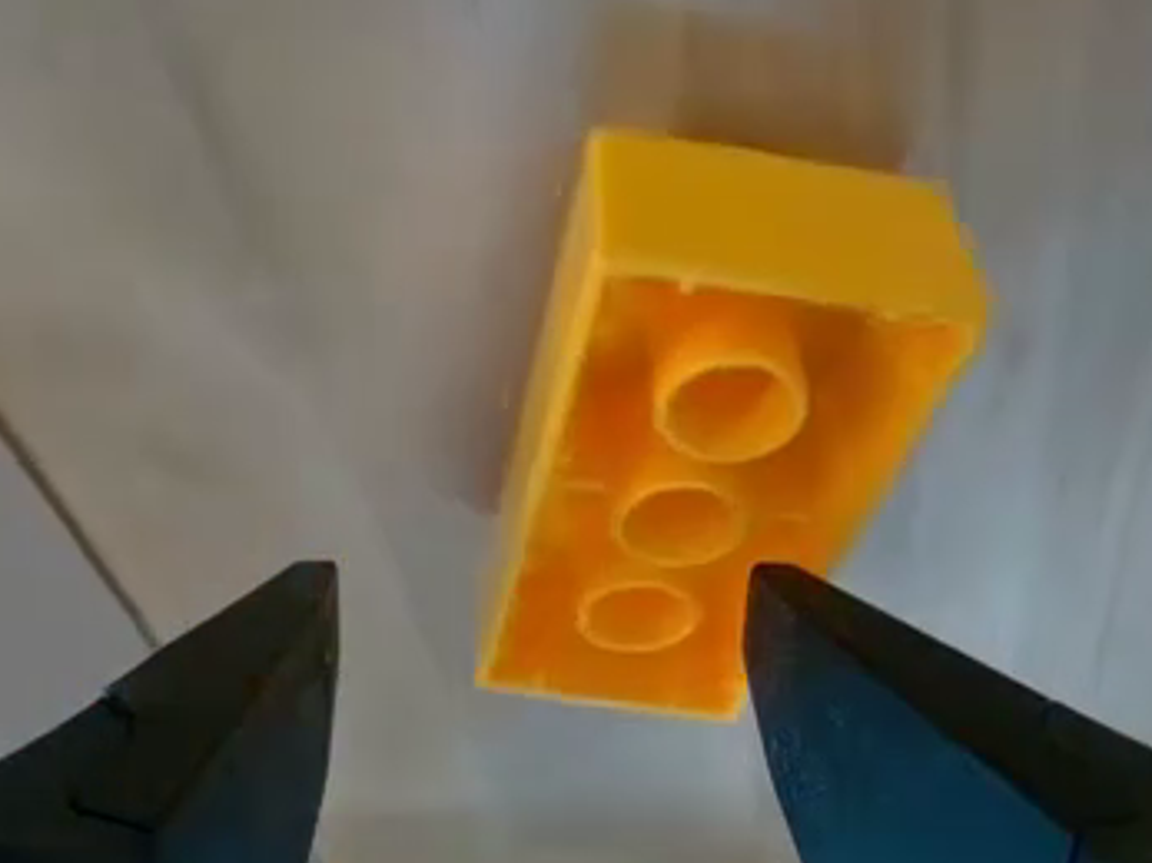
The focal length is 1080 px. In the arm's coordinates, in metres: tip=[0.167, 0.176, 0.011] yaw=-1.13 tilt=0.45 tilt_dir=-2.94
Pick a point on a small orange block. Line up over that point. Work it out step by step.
Small orange block: at (768, 290)
Where the gripper would land: (563, 597)
Error right in the picture ≈ 0.012 m
Error up in the picture ≈ 0.041 m
Picture right, in the arm's axes = (cos(yaw), sin(yaw)) = (cos(-1.13), sin(-1.13)) = (0.427, -0.904)
Picture up, in the arm's axes = (-sin(yaw), cos(yaw)) = (0.904, 0.427)
Move = error right * picture right + error up * picture up = 0.012 * (0.427, -0.904) + 0.041 * (0.904, 0.427) = (0.042, 0.007) m
Target = tip + move = (0.167, 0.176) + (0.042, 0.007) = (0.209, 0.183) m
Distance to move = sqrt(0.042^2 + 0.007^2) = 0.043 m
Lined up already (within 0.02 m)? 0.043 >= 0.02, so no
